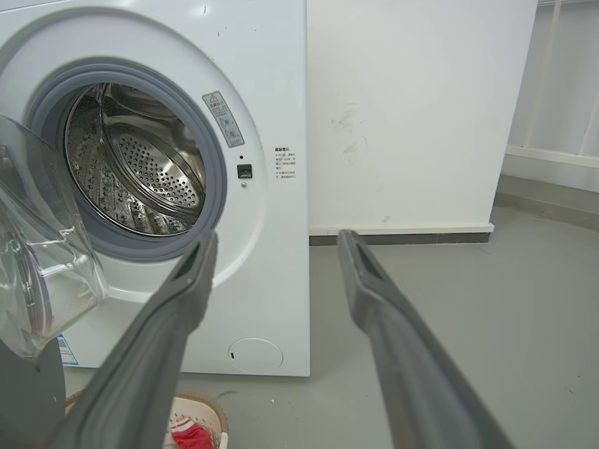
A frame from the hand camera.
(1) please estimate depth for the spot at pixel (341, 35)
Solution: 887 mm
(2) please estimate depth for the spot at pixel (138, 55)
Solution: 400 mm
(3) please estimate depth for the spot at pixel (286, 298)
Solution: 564 mm
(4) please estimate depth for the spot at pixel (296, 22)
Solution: 373 mm
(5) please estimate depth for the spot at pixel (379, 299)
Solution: 85 mm
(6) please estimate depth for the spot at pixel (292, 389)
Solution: 672 mm
